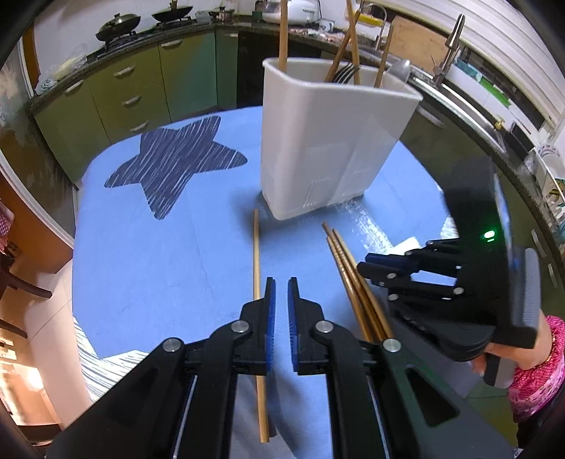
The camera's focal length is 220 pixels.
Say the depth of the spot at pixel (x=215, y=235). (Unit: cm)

~22.7 centimeters.

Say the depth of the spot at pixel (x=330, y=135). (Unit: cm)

~15.1 centimeters.

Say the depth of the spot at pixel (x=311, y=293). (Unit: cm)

~20.7 centimeters.

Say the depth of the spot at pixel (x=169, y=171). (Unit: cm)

~26.6 centimeters.

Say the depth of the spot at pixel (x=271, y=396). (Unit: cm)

~15.2 centimeters.

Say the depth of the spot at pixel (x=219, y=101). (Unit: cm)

~144.9 centimeters.

